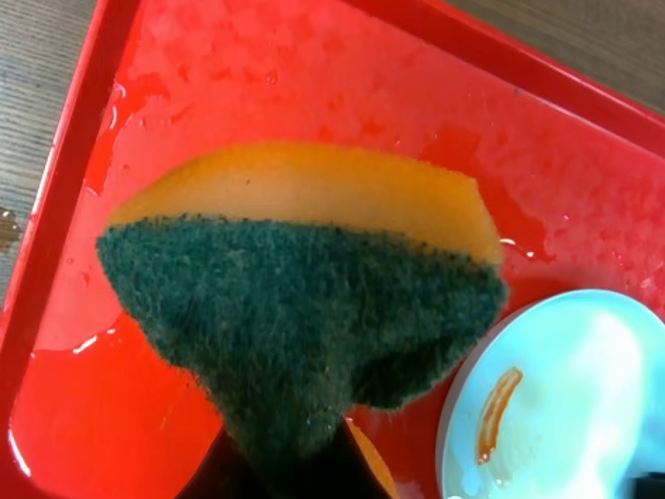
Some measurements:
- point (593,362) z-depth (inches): 12.0
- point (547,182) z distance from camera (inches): 11.2
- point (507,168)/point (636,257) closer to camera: point (507,168)
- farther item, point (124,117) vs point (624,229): point (624,229)
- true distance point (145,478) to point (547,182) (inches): 10.8
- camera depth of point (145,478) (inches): 8.4
